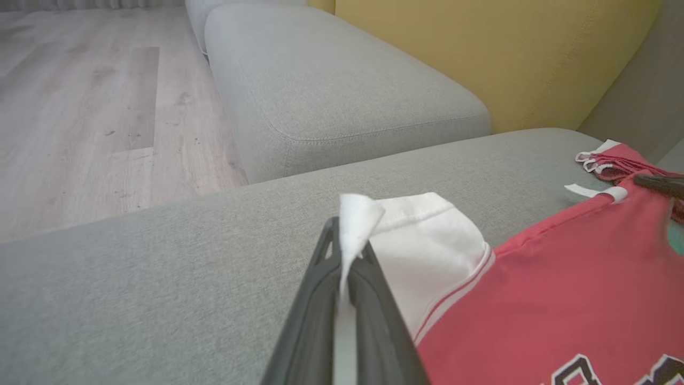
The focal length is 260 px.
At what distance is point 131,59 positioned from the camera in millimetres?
1448

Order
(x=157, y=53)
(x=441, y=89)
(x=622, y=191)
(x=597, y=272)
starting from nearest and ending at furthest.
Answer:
(x=597, y=272)
(x=622, y=191)
(x=441, y=89)
(x=157, y=53)

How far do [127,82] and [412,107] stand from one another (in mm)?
1438

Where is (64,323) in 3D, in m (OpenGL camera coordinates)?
(-0.188, -0.081, -0.166)

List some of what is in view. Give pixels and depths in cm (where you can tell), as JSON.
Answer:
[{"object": "yellow backrest", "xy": [507, 53], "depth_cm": 59.7}, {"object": "white cloth", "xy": [427, 241]}]

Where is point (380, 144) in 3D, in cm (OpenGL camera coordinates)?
(7.2, 11.1, -48.8)

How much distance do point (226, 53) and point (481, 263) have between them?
2.800ft

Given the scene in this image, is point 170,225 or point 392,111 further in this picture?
point 392,111

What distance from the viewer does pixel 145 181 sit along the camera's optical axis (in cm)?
78.2

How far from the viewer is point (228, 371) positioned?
15.5 centimetres

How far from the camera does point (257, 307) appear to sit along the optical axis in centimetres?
18.4

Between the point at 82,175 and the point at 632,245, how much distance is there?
48.13 inches

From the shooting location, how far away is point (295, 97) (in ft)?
1.623

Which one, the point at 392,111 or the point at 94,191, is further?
the point at 94,191

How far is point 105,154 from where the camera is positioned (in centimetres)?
84.9

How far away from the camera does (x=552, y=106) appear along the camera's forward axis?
58.9cm

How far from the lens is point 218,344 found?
16.5cm

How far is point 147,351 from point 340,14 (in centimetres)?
145.7
